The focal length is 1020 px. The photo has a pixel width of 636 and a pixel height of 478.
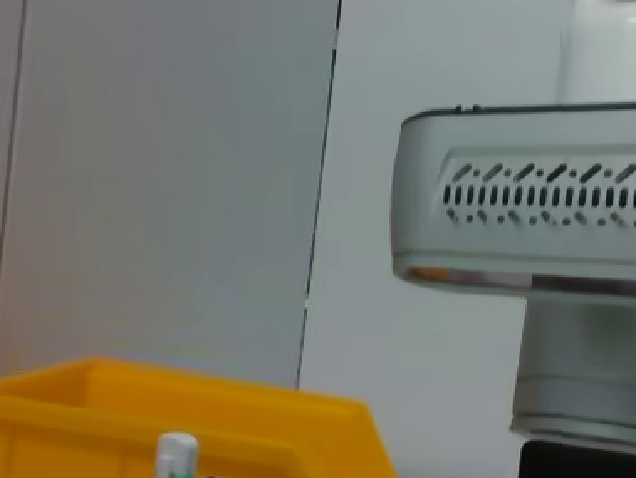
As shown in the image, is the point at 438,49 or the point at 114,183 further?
the point at 438,49

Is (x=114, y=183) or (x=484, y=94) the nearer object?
(x=114, y=183)

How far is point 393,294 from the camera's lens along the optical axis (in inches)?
37.37

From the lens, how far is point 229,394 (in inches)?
24.58

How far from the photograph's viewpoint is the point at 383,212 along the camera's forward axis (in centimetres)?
95.4

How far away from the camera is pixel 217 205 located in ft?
2.705

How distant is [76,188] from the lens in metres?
0.668

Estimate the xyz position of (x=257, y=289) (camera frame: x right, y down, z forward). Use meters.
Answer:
(-0.053, 0.044, 0.896)

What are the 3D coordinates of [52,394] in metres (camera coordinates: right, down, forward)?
(-0.155, 0.091, 0.602)

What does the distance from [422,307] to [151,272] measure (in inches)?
11.33

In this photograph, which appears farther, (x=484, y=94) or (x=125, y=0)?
(x=484, y=94)

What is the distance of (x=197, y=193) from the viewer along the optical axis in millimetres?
795

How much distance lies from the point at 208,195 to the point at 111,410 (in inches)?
8.84

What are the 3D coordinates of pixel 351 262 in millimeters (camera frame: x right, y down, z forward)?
(32, 22, 966)

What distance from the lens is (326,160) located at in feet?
3.207

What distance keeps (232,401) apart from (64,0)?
0.269 m

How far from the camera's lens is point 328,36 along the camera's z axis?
96.2 centimetres

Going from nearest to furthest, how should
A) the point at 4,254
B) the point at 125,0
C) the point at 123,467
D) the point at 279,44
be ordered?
1. the point at 123,467
2. the point at 4,254
3. the point at 125,0
4. the point at 279,44

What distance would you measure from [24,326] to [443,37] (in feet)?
1.577

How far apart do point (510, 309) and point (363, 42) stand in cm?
28.6

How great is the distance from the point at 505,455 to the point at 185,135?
40.3cm

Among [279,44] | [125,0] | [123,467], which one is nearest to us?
[123,467]

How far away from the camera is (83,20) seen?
0.657 metres
